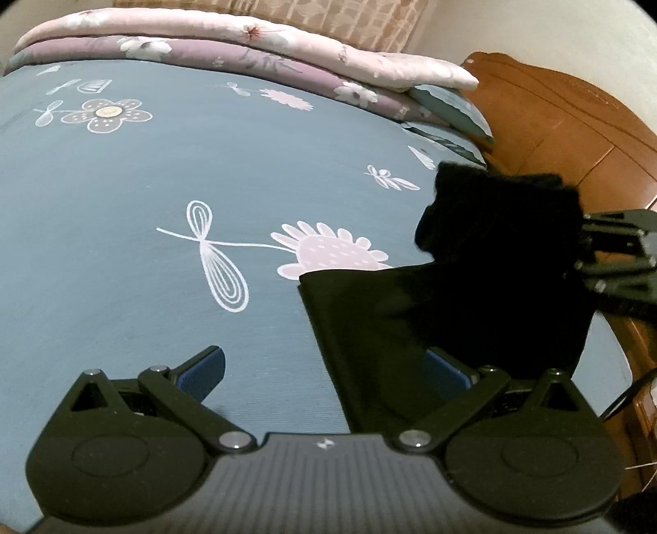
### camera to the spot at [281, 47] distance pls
79.5cm

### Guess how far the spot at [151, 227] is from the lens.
25.4cm

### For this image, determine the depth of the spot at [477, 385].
8.4cm

